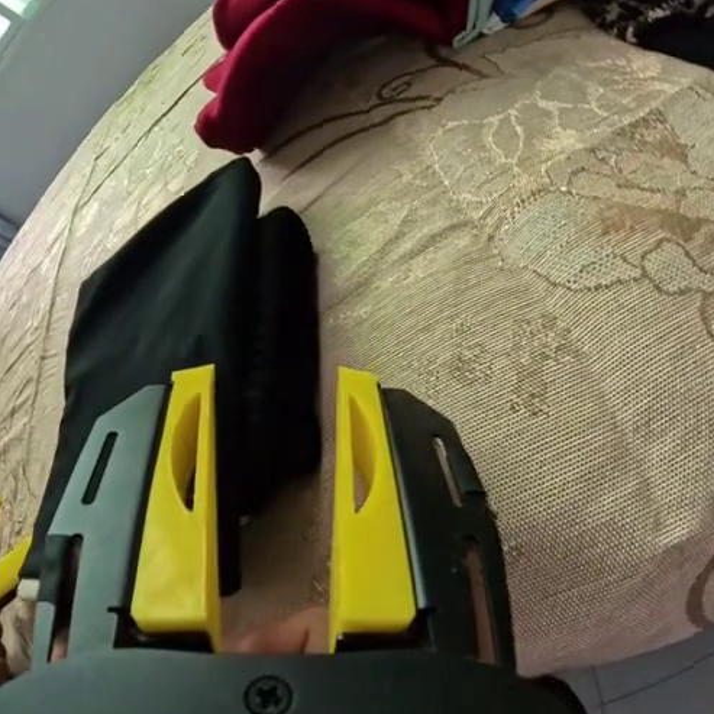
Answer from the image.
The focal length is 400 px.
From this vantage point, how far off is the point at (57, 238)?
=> The depth of the point at (57, 238) is 100.9 centimetres.
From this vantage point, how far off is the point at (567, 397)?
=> The depth of the point at (567, 397) is 20.0 centimetres.
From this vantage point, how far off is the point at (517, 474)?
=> The depth of the point at (517, 474) is 19.5 centimetres.
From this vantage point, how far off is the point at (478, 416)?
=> The depth of the point at (478, 416) is 21.7 centimetres.
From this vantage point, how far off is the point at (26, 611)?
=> The depth of the point at (26, 611) is 35.0 centimetres.
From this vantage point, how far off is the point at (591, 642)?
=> The depth of the point at (591, 642) is 17.0 centimetres.
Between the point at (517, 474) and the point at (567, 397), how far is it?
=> The 3D distance between the point at (567, 397) and the point at (517, 474) comes to 4.7 centimetres.
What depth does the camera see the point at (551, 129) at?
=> From the viewpoint of this photo, the point at (551, 129) is 28.0 centimetres away.
